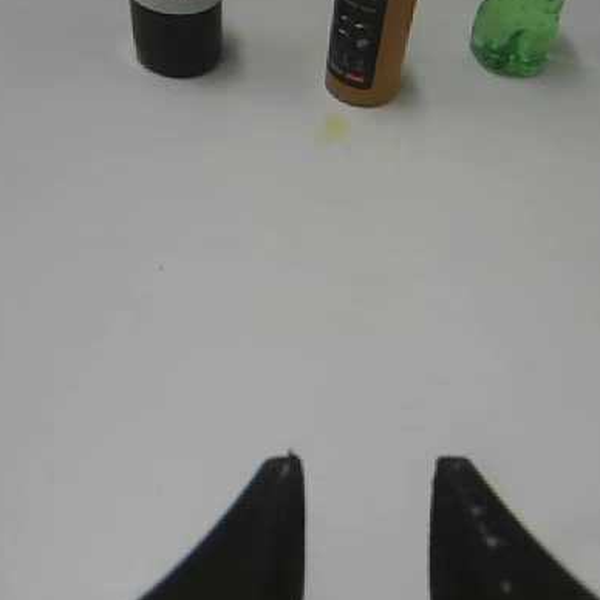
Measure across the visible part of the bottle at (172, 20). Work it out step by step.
Physical size ≈ 5.7 cm
Opposite edges: (132, 20), (220, 20)
Size in pixels = 220 - 132 = 88 px
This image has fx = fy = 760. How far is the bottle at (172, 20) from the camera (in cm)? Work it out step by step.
Distance from the camera = focal length × physical size / size in pixels = 760 × 5.7 / 88 = 49.2 cm
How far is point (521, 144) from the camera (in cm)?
52.0
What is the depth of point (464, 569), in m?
0.091
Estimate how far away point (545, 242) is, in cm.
46.5
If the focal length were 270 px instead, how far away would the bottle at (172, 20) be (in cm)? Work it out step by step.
Distance from the camera = focal length × physical size / size in pixels = 270 × 5.7 / 88 = 17.5 cm
